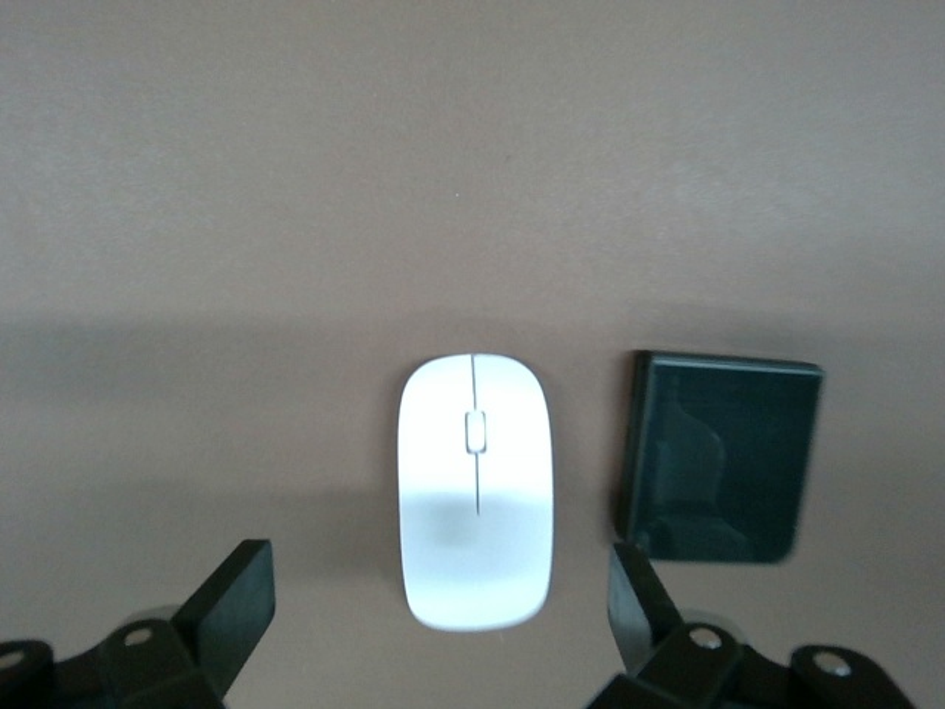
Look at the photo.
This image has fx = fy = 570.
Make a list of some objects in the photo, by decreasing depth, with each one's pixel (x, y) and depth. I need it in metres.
1. black square box: [718, 446]; 0.214 m
2. white computer mouse: [476, 499]; 0.203 m

